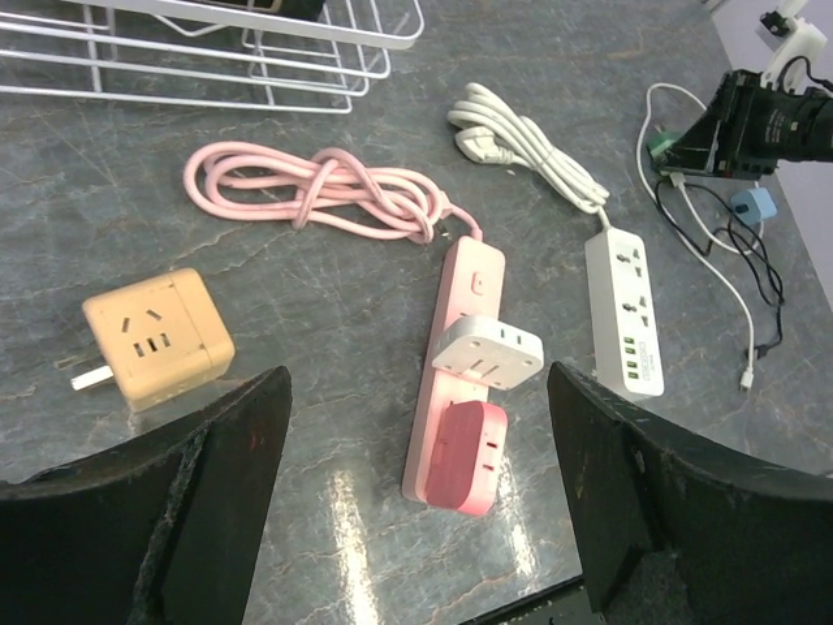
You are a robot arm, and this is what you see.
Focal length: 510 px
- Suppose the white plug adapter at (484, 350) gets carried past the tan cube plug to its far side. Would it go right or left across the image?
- left
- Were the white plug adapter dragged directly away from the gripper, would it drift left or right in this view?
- right
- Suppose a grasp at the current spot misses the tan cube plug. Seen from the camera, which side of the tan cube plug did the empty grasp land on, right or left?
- right
